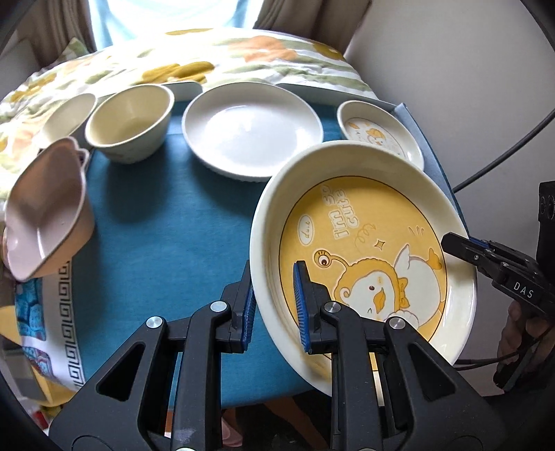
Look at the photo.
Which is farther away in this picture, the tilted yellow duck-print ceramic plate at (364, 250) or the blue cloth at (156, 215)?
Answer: The blue cloth
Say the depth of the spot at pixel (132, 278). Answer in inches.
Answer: 6.6 in
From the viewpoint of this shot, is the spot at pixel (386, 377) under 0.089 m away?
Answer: Yes
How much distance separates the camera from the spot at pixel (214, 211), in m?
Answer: 0.217 m
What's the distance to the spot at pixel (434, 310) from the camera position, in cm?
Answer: 12.7 cm
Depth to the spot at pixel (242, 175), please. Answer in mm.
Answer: 221 mm
